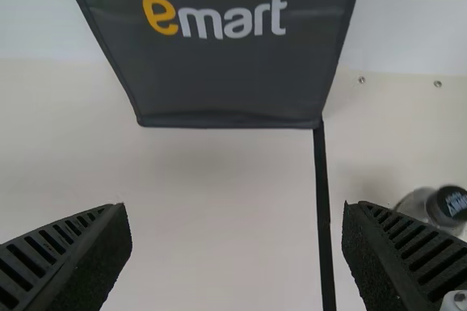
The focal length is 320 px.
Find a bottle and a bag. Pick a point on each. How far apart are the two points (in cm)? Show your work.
Bottle: at (415, 202), depth ≈ 32.8 cm
Bag: at (227, 77), depth ≈ 41.3 cm
Gap in the image plane ≈ 25.9 cm
Depth gap = 41.3 - 32.8 = 8.5 cm
Straight-line distance = √(gap in the image plane² + depth gap²) = √(25.9² + 8.5²) = 27.3 cm
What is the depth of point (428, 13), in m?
0.471
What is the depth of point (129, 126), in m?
0.515
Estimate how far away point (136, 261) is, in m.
0.427
